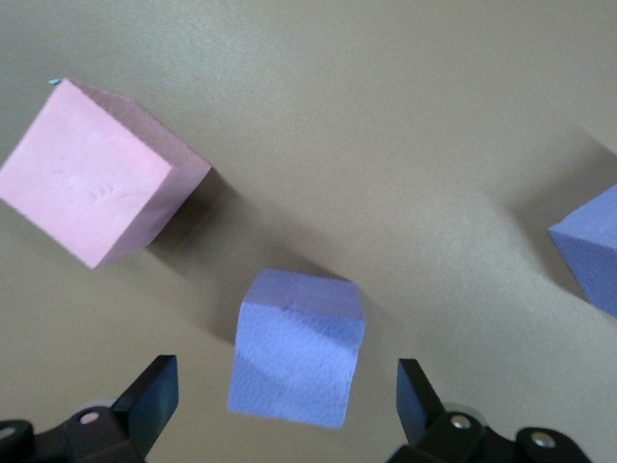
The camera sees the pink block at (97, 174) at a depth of 7 inches.
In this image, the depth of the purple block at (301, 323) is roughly 7 inches.
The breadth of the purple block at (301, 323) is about 2 inches.
